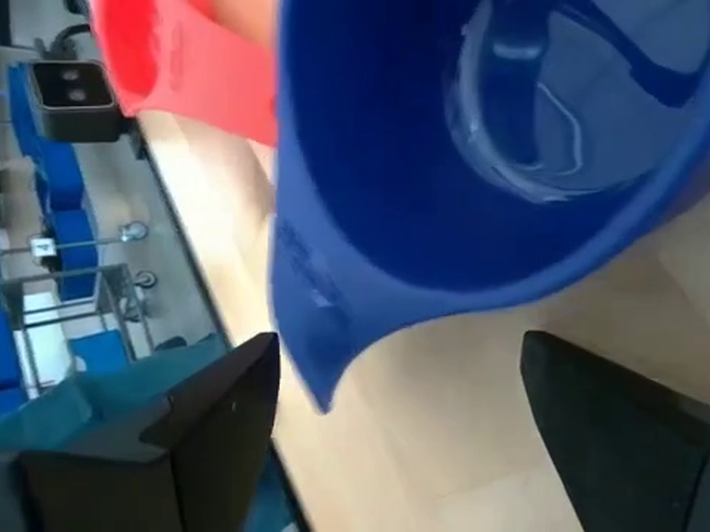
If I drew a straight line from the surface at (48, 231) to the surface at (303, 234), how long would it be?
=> 3.36 m
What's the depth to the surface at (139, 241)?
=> 3.03 m
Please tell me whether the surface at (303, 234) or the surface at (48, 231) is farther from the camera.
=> the surface at (48, 231)
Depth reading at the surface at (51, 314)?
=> 2.86 m
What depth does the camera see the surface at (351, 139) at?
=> 0.10 m
